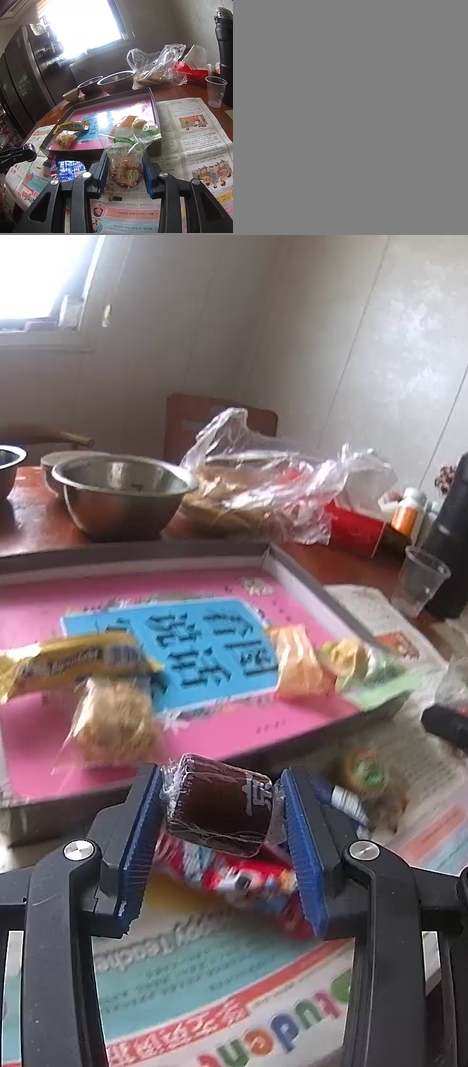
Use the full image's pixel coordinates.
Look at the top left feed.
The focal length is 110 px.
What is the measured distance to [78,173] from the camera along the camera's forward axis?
157 mm

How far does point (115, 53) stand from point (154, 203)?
1458 mm

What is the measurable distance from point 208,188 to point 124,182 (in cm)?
12.9

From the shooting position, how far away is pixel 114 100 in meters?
0.38

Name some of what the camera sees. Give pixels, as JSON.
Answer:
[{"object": "clear-wrapped reddish candied snack", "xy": [125, 173]}]

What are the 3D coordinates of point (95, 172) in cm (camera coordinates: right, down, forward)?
(-1.8, 4.6, 8.1)

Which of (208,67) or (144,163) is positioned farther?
(208,67)

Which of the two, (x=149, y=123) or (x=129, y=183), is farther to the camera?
(x=149, y=123)

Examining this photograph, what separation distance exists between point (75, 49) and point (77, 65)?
268 millimetres

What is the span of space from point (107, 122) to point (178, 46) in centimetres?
29.0

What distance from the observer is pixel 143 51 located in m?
1.18

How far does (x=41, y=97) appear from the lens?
914 mm

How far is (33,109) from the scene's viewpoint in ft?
3.38

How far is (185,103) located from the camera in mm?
270

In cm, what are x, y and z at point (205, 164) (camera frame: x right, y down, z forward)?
(14.2, 7.4, 12.0)

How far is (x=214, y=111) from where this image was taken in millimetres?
202

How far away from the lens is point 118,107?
34.6cm

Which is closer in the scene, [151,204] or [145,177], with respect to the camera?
[145,177]
